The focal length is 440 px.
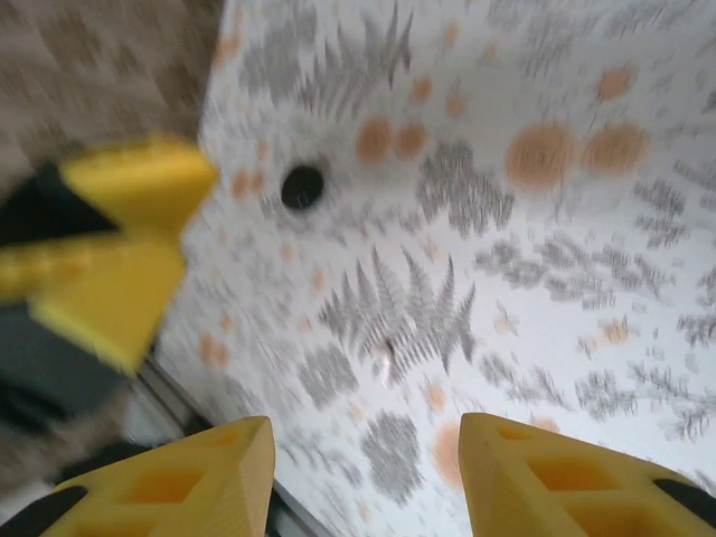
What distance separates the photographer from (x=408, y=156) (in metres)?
0.338

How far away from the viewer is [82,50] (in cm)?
56.9

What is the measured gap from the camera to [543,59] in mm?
270

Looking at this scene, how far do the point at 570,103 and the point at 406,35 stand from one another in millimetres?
161

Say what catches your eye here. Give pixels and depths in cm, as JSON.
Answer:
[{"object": "cloth", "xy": [537, 246], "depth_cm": 25.9}]

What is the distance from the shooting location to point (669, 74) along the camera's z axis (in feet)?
0.724

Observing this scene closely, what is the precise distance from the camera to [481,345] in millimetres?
278

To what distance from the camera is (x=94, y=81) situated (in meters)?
0.584

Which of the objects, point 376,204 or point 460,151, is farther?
point 376,204

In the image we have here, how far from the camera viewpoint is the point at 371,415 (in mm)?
335

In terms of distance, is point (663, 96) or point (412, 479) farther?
point (412, 479)

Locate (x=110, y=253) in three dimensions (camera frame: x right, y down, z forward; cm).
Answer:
(-7.5, -0.4, 12.9)

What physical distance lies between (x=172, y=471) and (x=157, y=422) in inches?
24.51

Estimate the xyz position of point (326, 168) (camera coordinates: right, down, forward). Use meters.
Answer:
(-0.033, -0.093, 0.408)

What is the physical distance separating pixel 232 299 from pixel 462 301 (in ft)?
0.991

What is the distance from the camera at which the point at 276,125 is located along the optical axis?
0.477 m

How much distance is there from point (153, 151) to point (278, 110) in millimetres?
329

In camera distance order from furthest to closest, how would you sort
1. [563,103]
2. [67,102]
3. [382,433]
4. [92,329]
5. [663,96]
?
[67,102] → [382,433] → [563,103] → [663,96] → [92,329]
